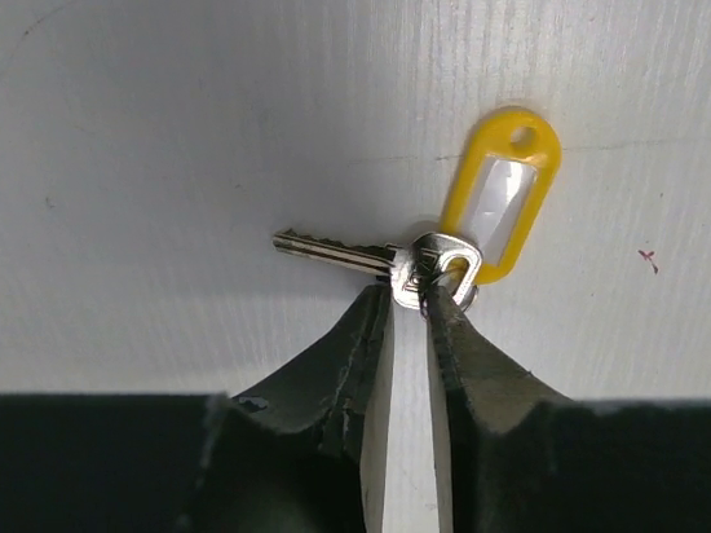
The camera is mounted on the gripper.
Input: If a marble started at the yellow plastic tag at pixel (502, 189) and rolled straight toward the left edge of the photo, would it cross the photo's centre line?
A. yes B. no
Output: A.
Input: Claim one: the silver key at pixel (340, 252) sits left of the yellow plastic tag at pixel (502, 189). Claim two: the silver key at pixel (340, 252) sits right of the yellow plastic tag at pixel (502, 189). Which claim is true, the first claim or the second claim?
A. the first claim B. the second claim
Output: A.
